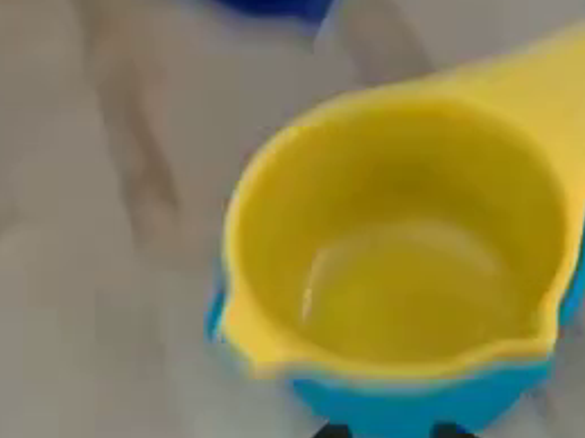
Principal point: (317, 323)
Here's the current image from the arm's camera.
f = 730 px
How many millimetres is the yellow plastic measuring cup from the camera along each axis? The axes are x right, y up, z backward; give signed x, y, z. -> (29, 32, -214)
